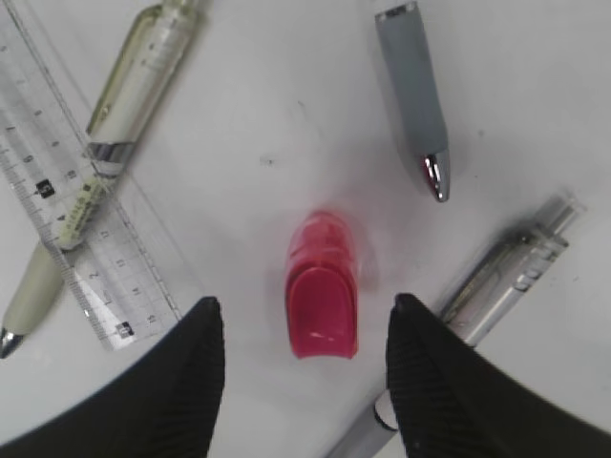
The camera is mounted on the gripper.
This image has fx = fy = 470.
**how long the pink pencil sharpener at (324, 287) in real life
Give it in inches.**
Somewhere around 1.7 in.

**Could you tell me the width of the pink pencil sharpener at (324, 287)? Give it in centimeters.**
1.9 cm or so.

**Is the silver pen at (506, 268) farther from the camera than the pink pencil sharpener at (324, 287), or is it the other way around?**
It's the silver pen.

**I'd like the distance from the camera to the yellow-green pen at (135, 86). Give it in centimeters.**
It's about 13.4 cm away.

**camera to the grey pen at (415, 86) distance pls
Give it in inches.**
It's about 5.0 in away.

